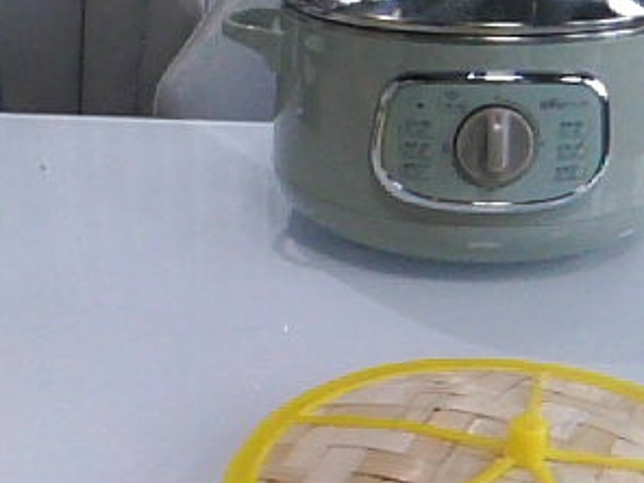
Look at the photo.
**How far are point (273, 179) and point (329, 301) from each other, in meters? Number only.**
0.200

**If I'm looking through this camera, how far away is the pot at pixel (490, 103), in meters? Number only.**
0.553

**Say how far the pot at pixel (490, 103) is from point (127, 31). [meters] Number only.**
1.112

**Can you tell if point (329, 301) is more than 1.3 meters away from the camera?**
no

**Along the viewing direction, how far away is point (70, 20), in meters? Number only.**
1.654

**Based on this photo, what's the distance between point (70, 20) and point (281, 223), in meters? Number only.**
1.081

